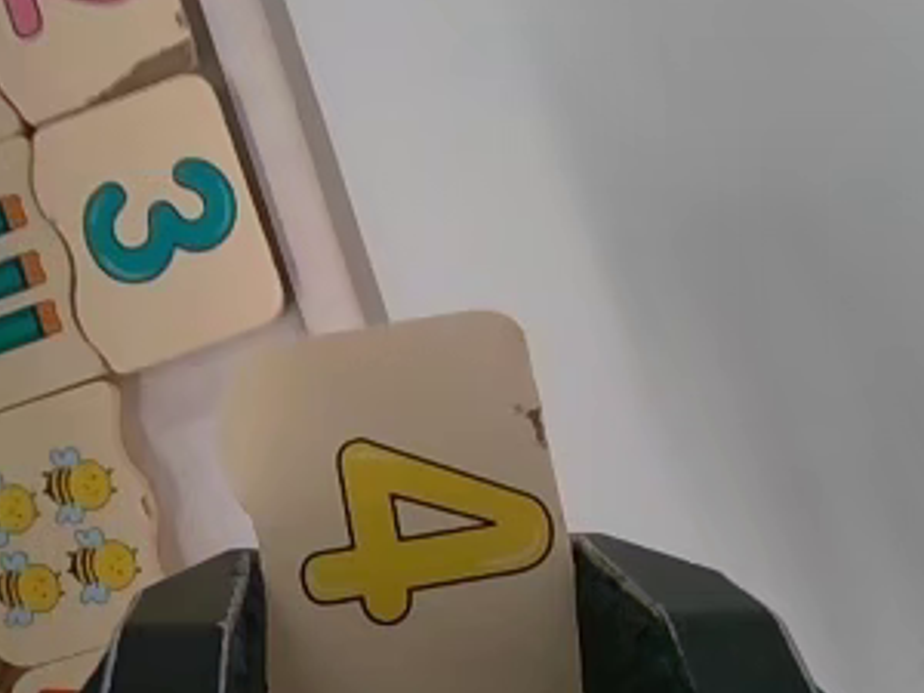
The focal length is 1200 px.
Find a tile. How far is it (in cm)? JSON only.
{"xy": [143, 177], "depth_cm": 16.5}
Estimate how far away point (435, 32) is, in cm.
16.2
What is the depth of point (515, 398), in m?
0.10
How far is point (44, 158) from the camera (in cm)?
16.5
